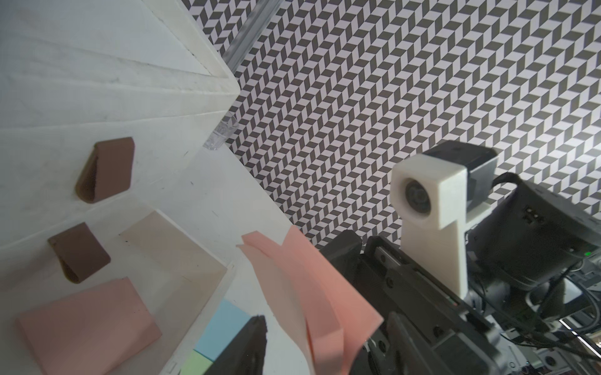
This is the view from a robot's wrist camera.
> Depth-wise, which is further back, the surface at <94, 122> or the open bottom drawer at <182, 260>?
The open bottom drawer at <182, 260>
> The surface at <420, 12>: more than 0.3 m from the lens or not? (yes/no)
Yes
